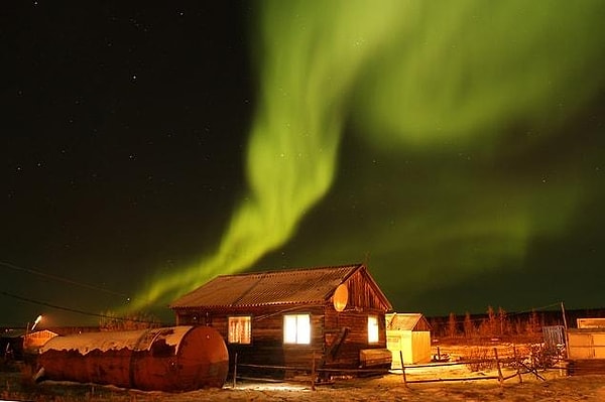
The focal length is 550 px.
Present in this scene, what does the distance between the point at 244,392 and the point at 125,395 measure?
465cm

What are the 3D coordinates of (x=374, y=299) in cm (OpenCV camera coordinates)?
(438, 600, 3312)

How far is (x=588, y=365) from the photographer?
27.4m

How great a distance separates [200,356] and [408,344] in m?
20.0

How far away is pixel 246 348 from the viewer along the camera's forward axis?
29.7m

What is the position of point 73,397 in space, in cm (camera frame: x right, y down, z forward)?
(-870, 746, 2070)

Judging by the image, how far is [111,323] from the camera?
197 feet

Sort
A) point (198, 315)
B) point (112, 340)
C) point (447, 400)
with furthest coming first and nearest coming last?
point (198, 315) > point (112, 340) > point (447, 400)

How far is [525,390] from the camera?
21500 mm

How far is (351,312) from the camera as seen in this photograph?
30406 mm

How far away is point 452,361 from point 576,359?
13161mm

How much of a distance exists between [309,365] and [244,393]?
6.59 m

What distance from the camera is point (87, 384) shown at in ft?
78.6

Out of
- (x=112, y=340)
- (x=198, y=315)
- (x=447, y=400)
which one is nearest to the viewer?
(x=447, y=400)

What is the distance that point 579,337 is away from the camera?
1109 inches

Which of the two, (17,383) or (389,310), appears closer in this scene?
(17,383)

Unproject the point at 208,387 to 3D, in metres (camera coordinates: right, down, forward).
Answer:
(-3.96, 7.84, 22.94)

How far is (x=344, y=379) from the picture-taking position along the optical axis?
92.6 ft

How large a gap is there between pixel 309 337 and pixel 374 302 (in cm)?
636

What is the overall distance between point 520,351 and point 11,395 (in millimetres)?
37117

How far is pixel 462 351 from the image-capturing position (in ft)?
163

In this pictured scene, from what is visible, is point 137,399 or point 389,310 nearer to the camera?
point 137,399

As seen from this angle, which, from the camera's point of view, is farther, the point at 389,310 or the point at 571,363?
the point at 389,310
